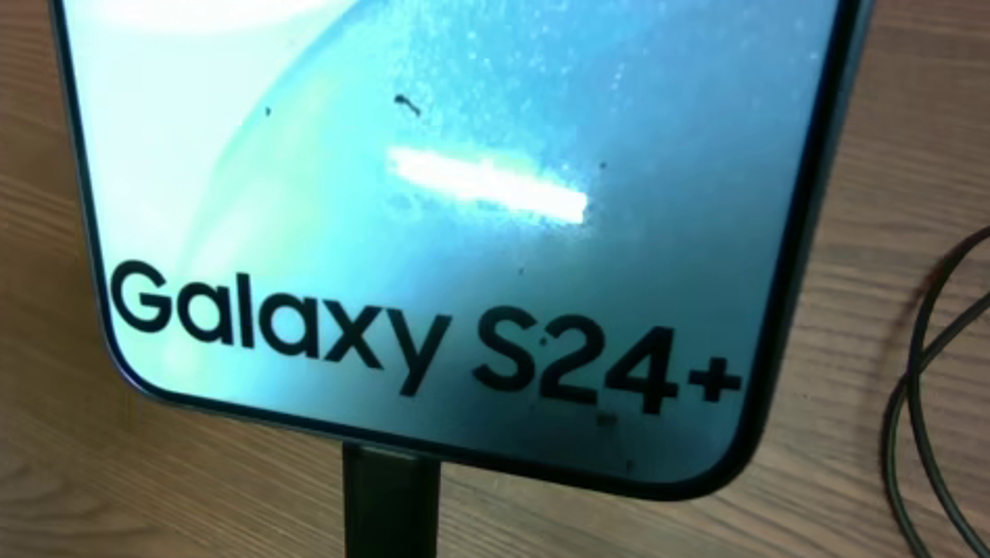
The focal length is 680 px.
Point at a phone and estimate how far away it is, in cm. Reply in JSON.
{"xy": [454, 197], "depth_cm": 5.8}
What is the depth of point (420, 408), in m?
0.066
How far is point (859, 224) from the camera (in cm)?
32.1
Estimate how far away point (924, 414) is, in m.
0.302
